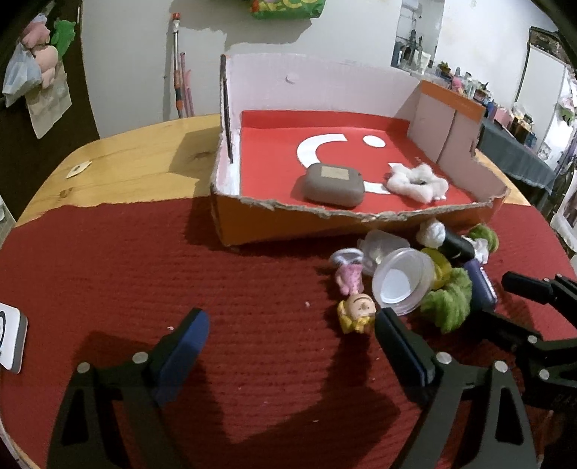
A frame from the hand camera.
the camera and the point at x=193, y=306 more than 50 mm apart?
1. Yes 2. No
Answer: 1
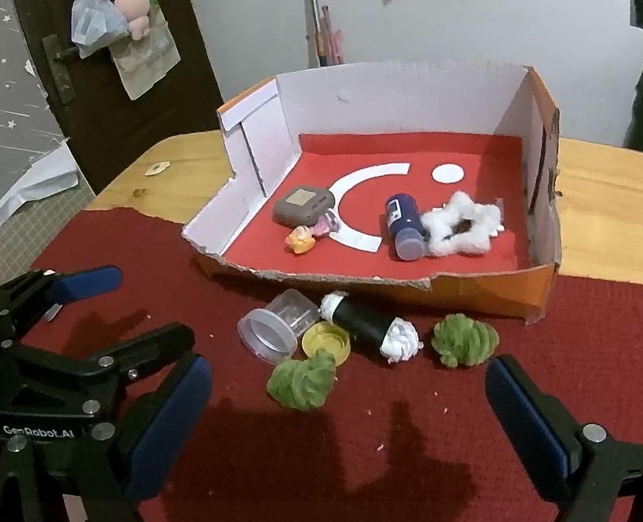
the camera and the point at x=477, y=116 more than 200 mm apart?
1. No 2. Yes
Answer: 2
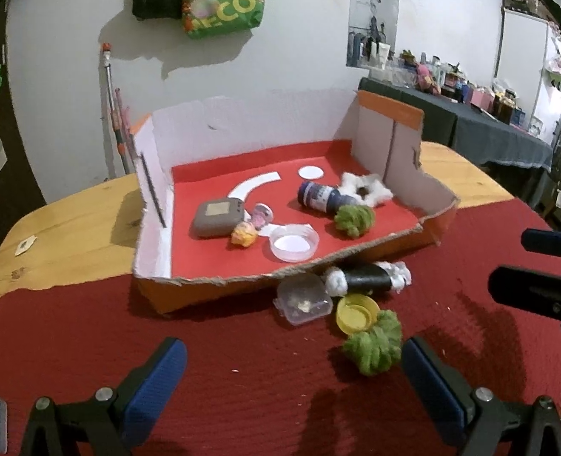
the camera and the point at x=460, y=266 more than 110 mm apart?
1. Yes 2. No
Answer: 1
